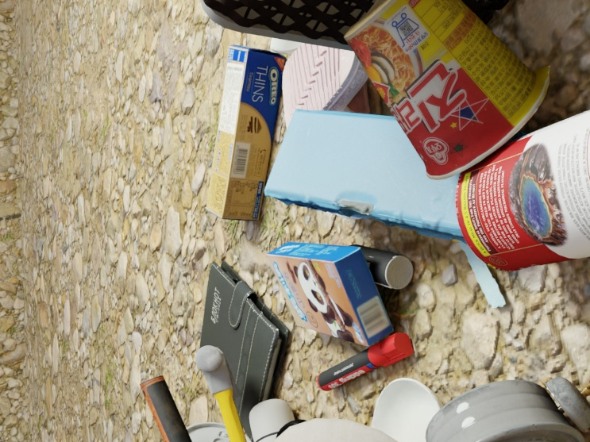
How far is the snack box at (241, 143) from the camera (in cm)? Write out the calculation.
Opposite edges: (258, 49), (233, 219)
True size: about 21.2 cm
Size in pixels = sqrt((258 - 233)^2 + (219 - 49)^2) = 172 px
Focal length: about 730 px
Distance = focal length * true size / size in pixels = 730 * 21.2 / 172 = 90.0 cm
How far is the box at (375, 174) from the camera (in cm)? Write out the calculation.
Opposite edges: (264, 189), (463, 235)
True size: about 17.1 cm
Size in pixels = sqrt((463 - 264)^2 + (235 - 189)^2) = 204 px
Distance = focal length * true size / size in pixels = 730 * 17.1 / 204 = 61.2 cm
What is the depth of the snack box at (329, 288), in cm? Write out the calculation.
Opposite edges: (312, 243), (360, 345)
True size: about 11.0 cm
Size in pixels = sqrt((360 - 312)^2 + (345 - 243)^2) = 113 px
Distance = focal length * true size / size in pixels = 730 * 11.0 / 113 = 71.1 cm
